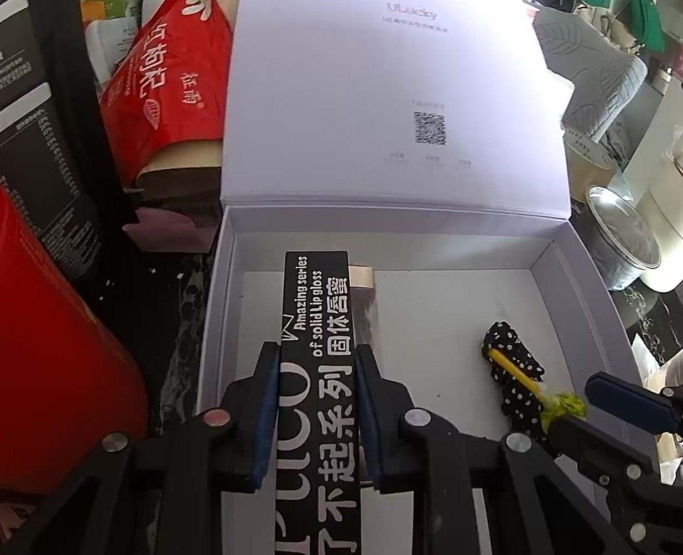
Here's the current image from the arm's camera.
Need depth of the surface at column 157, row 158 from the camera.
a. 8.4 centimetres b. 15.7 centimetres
b. 15.7 centimetres
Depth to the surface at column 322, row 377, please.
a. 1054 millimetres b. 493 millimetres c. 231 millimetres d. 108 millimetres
d. 108 millimetres
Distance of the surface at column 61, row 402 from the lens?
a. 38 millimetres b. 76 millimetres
b. 76 millimetres
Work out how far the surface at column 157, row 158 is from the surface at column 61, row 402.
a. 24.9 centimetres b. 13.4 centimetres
b. 13.4 centimetres
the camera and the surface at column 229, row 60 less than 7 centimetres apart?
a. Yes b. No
b. No
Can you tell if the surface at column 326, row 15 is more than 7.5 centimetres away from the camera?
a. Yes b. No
a. Yes
